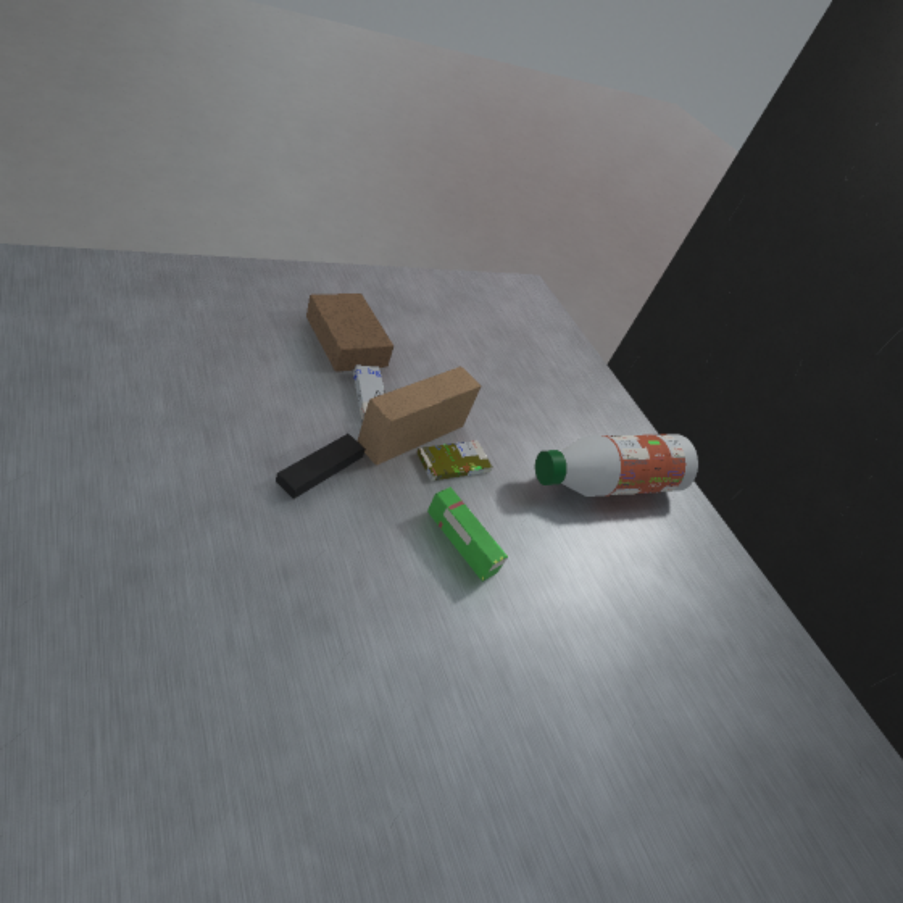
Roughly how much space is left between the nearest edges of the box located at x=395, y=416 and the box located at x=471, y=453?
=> 0.2in
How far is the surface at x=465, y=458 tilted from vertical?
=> 90 degrees
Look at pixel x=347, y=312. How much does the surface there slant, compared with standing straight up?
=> 90 degrees
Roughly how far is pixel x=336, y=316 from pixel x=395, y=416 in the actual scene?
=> 6.3in
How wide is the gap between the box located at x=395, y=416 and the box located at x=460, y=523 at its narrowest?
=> 2.3in
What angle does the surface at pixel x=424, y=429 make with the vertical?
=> 0 degrees
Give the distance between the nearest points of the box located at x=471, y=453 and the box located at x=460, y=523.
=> 1.0in
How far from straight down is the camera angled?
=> 47 degrees
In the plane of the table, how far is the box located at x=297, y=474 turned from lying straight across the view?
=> 50 degrees
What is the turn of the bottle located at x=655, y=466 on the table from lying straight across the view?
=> 18 degrees
